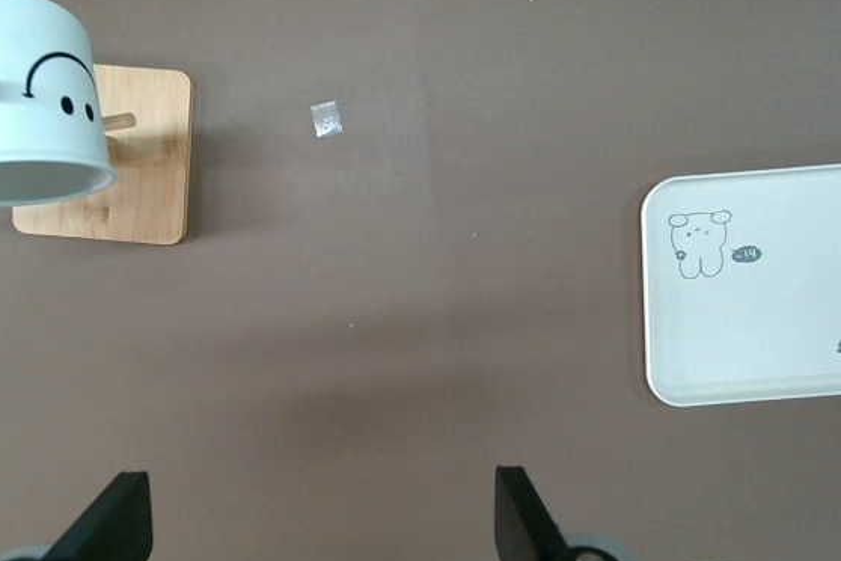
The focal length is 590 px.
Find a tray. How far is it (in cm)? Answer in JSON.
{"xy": [742, 246], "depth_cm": 54.8}
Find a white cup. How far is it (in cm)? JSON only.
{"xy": [8, 118], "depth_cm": 26.1}
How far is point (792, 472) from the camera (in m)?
0.57
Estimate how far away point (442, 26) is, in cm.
53.3
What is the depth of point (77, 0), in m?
0.53
